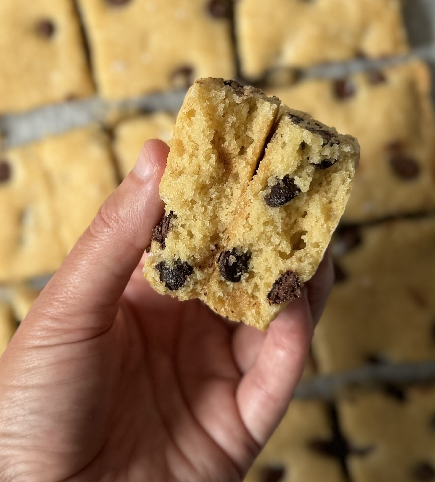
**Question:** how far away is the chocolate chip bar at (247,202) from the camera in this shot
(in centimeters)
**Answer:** 18.2

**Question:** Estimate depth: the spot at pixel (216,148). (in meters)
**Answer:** 0.181

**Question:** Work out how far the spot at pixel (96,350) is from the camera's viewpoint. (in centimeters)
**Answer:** 20.3

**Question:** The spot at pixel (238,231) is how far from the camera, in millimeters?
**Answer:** 183

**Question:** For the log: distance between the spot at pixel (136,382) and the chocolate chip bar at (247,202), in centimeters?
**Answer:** 8.5

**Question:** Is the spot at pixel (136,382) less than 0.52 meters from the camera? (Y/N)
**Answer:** Y.

